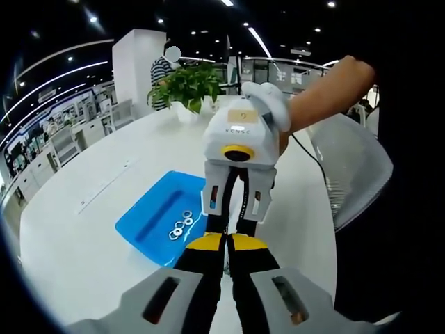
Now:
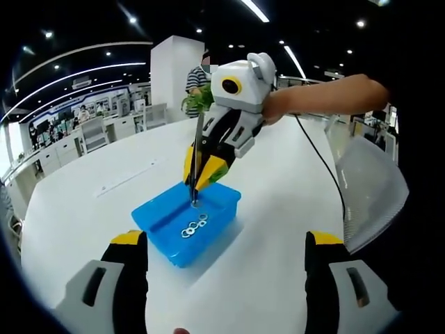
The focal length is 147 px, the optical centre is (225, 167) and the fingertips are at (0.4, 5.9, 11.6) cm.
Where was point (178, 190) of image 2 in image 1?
[157, 189]
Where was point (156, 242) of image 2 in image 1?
[146, 251]
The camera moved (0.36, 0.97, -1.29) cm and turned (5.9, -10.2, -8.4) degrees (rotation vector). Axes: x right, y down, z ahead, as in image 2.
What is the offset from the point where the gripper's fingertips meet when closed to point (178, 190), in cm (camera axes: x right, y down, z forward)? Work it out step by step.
In image 1: (157, 189)
Lens distortion: small
Without the rotation = (157, 189) rotated by (-5.9, 10.2, 8.4) degrees = (182, 195)
Shift in y = 195 - 190 = 5 px, too small to triangulate
Estimated depth ≈ 28.7 cm
Right of the camera ≈ -9.6 cm
Down from the camera ≈ 4.7 cm
From the fingertips = (right, down, depth) - fingertips = (-9.6, 4.7, 28.7) - (0.4, 5.9, 11.6) = (-10.0, -1.2, 17.1) cm
Between the fingers? no
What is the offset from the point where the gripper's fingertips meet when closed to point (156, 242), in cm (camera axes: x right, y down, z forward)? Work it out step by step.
In image 1: (146, 251)
Lens distortion: too large to triangulate
Estimated depth ≈ 16.3 cm
Right of the camera ≈ -9.2 cm
Down from the camera ≈ 10.1 cm
From the fingertips = (right, down, depth) - fingertips = (-9.2, 10.1, 16.3) - (0.4, 5.9, 11.6) = (-9.6, 4.2, 4.7) cm
Between the fingers? no
